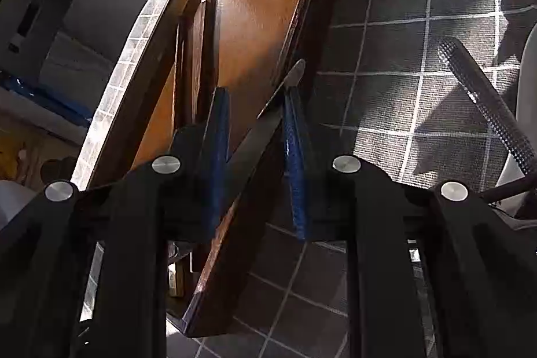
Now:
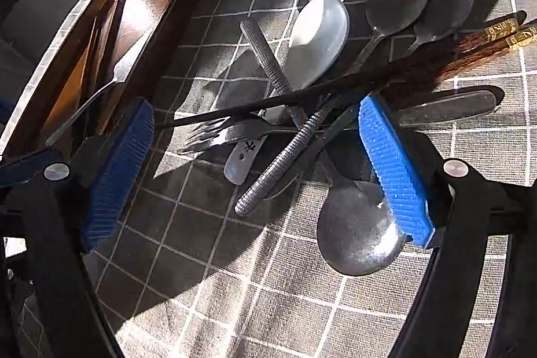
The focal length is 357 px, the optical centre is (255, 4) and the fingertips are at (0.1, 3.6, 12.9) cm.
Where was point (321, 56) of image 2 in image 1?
out of view
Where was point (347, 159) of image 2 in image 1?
out of view
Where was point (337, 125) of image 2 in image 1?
out of view
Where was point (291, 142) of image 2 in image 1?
out of view
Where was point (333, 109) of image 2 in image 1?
out of view
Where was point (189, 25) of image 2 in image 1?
[328, 39]
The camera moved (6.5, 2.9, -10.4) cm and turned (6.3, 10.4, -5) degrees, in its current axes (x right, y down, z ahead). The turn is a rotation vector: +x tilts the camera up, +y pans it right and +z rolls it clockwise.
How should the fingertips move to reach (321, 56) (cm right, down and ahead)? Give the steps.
Match in image 1: out of view, so can't triangulate
Depth ≈ 21.8 cm
Right of the camera = (x - centre x) · depth / focal length = (321 - 255) · 21.8 / 357 = 4.0 cm
Down from the camera = (y - centre y) · depth / focal length = (56 - 4) · 21.8 / 357 = 3.2 cm
From the fingertips = (right, down, depth) - fingertips = (4.0, 3.2, 21.8) - (0.1, 3.6, 12.9) = (3.9, -0.4, 8.9) cm
Between the fingers? no
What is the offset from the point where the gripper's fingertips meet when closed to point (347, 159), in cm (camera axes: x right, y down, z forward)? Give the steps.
Match in image 1: out of view, so can't triangulate
Depth ≈ 17.5 cm
Right of the camera ≈ 5.0 cm
Down from the camera ≈ 8.4 cm
From the fingertips = (right, down, depth) - fingertips = (5.0, 8.4, 17.5) - (0.1, 3.6, 12.9) = (4.9, 4.8, 4.6) cm
Between the fingers? no
